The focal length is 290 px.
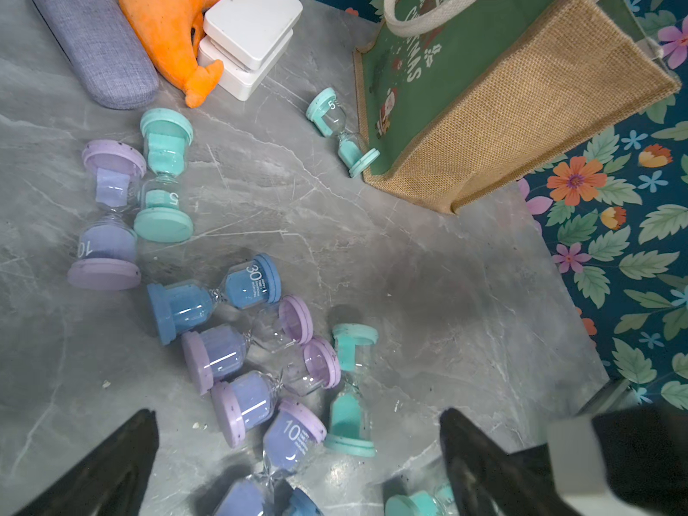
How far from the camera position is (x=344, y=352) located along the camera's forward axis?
282mm

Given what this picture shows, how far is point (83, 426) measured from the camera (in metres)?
0.168

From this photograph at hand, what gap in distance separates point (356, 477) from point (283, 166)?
30.7cm

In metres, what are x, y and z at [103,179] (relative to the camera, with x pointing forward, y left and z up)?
(0.205, 0.191, 0.059)

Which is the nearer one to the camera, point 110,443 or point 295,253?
point 110,443

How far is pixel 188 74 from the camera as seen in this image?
0.891 feet

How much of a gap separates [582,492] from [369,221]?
301 millimetres

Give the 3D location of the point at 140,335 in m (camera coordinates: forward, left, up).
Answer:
(0.203, 0.157, -0.056)

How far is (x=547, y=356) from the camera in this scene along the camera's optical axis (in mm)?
513

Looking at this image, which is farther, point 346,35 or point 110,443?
point 346,35

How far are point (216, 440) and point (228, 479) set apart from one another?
0.091 feet

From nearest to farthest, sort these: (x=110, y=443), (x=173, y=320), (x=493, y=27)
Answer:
(x=110, y=443)
(x=173, y=320)
(x=493, y=27)

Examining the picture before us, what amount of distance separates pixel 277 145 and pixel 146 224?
184 mm

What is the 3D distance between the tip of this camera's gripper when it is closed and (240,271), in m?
0.163

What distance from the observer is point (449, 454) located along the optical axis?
0.096 meters

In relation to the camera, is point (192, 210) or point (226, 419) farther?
point (192, 210)

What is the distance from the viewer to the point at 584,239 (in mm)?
665

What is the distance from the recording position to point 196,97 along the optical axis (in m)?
0.274

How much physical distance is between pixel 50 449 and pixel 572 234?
2.790 ft

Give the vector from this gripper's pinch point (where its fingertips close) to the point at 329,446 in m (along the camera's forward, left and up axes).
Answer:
(0.145, 0.000, -0.095)

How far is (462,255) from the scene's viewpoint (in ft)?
1.560

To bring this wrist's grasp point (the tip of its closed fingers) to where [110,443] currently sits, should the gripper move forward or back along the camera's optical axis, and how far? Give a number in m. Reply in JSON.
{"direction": "back", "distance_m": 0.027}

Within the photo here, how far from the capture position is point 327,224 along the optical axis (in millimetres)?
344

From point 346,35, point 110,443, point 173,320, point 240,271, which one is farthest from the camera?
point 346,35

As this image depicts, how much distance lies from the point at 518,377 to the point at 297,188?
400 millimetres

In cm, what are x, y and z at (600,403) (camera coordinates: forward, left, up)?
(55.0, -42.3, -22.8)

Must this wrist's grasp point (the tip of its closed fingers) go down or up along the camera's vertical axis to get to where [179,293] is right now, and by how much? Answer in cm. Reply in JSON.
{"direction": "up", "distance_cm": 2.6}
